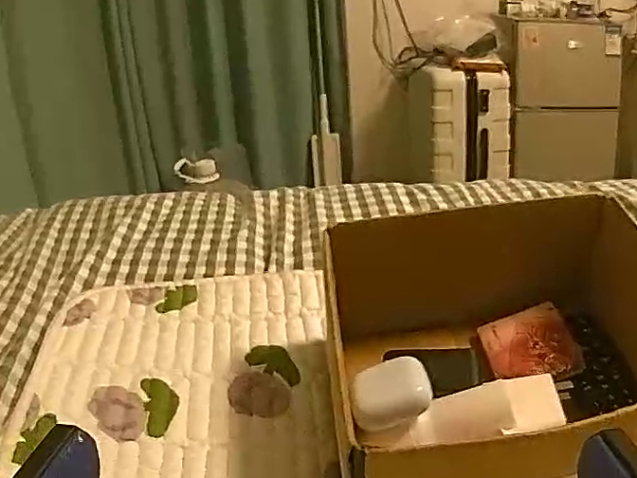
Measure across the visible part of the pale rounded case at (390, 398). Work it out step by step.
Real size: about 4.3 cm
Edge pixels: (380, 362), (400, 430)
Apparent size = sqrt((400 - 380)^2 + (430 - 362)^2) = 71 px
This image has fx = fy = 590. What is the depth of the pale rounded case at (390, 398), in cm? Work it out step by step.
Distance from the camera = focal length * real size / apparent size = 590 * 4.3 / 71 = 35.7 cm
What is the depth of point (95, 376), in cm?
38.9
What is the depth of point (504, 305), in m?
0.452
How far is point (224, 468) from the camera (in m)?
0.348
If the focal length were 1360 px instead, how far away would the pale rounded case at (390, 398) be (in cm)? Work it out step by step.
Distance from the camera = focal length * real size / apparent size = 1360 * 4.3 / 71 = 82.4 cm
